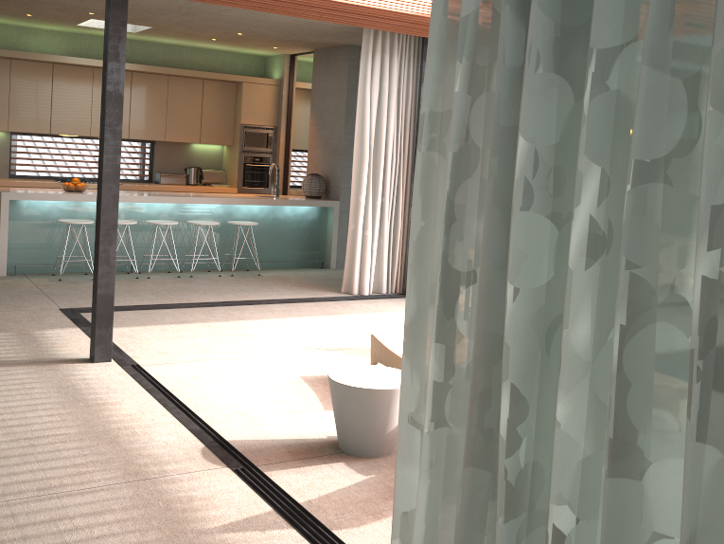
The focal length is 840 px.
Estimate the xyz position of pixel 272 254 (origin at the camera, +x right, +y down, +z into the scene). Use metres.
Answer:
(-1.16, -0.23, 10.80)

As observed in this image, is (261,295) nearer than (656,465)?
No

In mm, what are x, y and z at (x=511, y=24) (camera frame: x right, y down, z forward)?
(343, -567, 1873)

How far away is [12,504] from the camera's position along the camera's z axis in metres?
3.66

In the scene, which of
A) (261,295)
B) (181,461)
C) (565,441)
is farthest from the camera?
(261,295)

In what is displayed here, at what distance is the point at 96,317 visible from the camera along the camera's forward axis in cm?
586

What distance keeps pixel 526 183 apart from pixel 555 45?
303 millimetres

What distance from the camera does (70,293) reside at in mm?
8337

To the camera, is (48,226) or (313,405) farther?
(48,226)

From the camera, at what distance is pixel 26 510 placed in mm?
3619

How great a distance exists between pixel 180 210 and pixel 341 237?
219cm

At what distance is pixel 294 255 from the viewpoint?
36.0 feet

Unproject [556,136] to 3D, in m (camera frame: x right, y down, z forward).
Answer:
(0.42, -0.29, 1.78)

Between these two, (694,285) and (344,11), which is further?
(344,11)

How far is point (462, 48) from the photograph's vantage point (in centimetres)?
206

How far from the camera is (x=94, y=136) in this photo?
1146cm

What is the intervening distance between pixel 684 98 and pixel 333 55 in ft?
32.5

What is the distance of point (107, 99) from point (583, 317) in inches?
183

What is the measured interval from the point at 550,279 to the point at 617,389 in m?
0.30

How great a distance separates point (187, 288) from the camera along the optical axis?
900 cm

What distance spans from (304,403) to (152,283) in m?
4.30

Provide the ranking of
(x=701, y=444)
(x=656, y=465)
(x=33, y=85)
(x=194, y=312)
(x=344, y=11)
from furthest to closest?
(x=33, y=85)
(x=194, y=312)
(x=344, y=11)
(x=656, y=465)
(x=701, y=444)

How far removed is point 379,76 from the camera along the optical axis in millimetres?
8991
